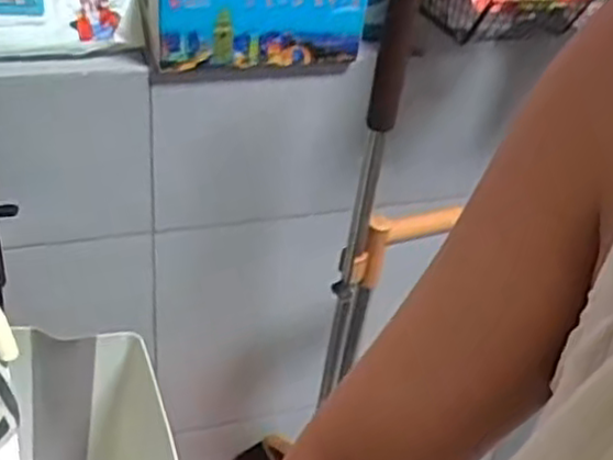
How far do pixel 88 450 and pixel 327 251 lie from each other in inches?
16.53

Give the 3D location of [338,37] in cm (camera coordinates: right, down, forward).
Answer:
(3.5, -21.4, 90.4)

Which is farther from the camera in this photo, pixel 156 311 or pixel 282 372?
pixel 282 372

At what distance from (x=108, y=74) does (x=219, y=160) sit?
6.19 inches

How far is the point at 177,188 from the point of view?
0.930 m

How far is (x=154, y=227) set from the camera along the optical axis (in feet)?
3.178

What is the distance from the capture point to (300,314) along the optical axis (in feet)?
3.777

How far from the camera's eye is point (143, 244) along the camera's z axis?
3.240ft

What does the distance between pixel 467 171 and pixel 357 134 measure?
165mm

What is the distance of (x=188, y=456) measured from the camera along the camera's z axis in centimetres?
123.1

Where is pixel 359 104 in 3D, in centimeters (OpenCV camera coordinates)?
(6.4, -15.2, 98.5)

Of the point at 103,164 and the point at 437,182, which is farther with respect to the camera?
the point at 437,182

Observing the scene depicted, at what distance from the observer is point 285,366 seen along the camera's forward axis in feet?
3.941

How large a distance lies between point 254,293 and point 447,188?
299 mm

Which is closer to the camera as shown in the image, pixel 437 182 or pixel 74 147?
pixel 74 147

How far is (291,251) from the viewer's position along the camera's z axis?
42.66 inches

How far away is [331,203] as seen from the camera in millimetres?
1069

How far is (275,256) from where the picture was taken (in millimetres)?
1075

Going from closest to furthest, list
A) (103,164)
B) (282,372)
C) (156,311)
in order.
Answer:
1. (103,164)
2. (156,311)
3. (282,372)

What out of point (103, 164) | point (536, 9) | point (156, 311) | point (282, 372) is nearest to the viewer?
point (536, 9)

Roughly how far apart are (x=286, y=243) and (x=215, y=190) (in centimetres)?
15.2

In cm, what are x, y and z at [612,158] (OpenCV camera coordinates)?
(11.7, -2.7, 31.1)

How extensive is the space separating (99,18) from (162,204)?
0.221 meters
